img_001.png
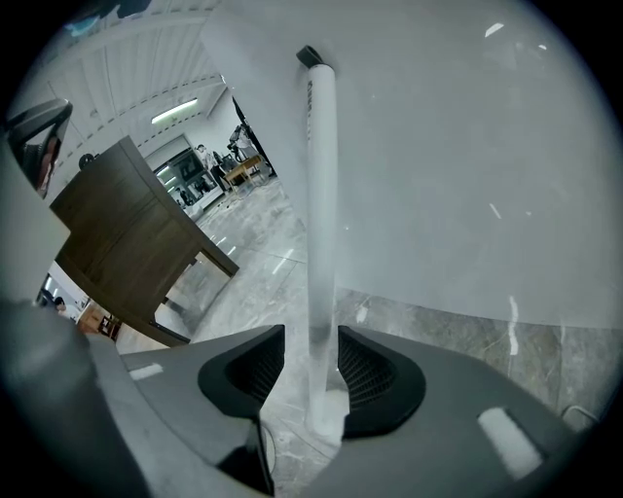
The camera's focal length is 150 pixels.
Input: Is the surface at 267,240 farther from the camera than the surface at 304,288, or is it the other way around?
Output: The surface at 267,240.
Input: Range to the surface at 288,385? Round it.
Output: 0.26 m.
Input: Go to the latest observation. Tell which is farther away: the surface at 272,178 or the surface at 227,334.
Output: The surface at 272,178.
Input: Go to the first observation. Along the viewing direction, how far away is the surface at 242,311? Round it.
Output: 0.47 m.
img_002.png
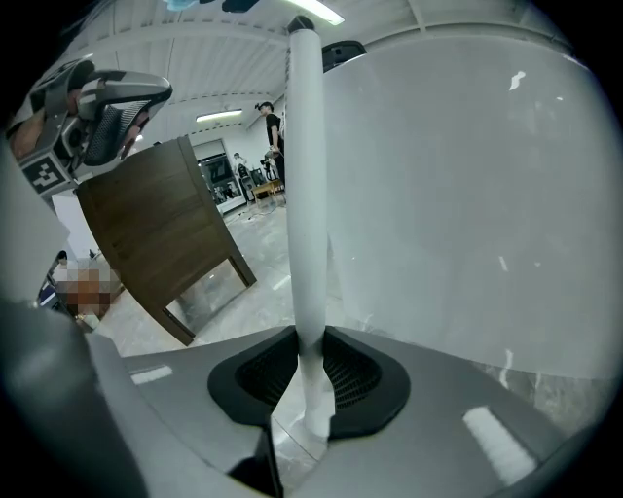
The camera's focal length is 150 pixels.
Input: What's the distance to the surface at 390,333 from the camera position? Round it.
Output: 0.35 m.
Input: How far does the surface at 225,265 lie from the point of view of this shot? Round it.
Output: 1.02 m.
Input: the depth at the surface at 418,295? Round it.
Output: 0.26 m.
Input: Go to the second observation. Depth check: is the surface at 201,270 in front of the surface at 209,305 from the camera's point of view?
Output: Yes.
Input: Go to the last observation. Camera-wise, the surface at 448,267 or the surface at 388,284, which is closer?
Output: The surface at 448,267.
